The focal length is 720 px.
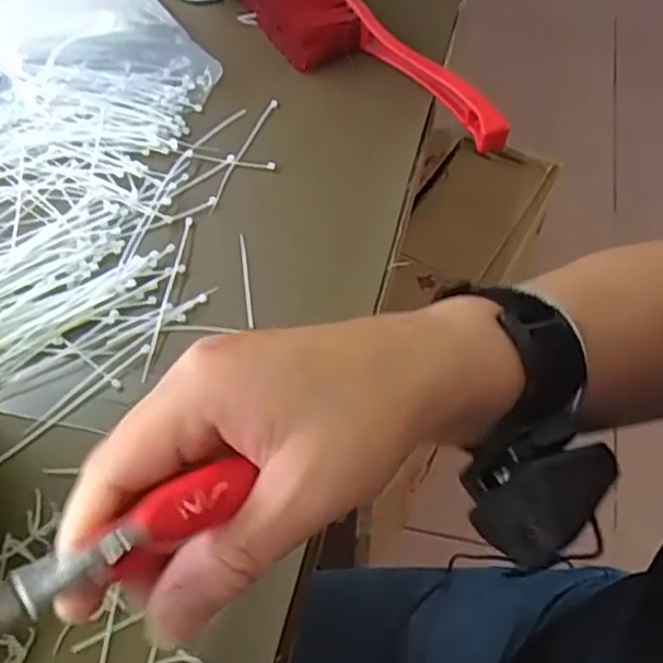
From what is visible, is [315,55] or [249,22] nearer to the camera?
[315,55]

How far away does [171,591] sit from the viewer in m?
0.202

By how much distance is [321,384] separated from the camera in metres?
0.210

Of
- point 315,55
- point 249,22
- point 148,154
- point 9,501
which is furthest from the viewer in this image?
point 249,22

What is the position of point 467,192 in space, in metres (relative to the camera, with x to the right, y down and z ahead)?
(0.208, -0.213, 1.085)

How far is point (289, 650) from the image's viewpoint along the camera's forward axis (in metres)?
0.315

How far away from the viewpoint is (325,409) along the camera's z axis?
8.13 inches

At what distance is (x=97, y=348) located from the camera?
408 mm

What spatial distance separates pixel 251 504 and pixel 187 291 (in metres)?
0.250

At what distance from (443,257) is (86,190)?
2.563 ft

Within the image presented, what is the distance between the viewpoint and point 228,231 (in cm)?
45.8

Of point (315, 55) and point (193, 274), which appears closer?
point (193, 274)

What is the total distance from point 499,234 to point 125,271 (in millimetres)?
842

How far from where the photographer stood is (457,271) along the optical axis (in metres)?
1.193

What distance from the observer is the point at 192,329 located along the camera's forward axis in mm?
413

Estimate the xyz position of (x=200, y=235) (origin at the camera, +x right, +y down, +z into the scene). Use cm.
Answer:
(-8.1, -6.0, 45.1)

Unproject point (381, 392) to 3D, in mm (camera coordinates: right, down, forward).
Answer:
(15, 18, 213)

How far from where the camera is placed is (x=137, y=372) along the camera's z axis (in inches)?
15.69

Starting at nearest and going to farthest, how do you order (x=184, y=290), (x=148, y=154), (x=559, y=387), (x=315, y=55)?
(x=559, y=387) → (x=184, y=290) → (x=148, y=154) → (x=315, y=55)

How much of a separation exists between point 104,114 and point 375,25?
20.8cm

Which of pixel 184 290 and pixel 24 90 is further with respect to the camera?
pixel 24 90

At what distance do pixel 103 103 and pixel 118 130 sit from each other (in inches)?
1.14

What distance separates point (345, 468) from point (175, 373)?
0.055 m
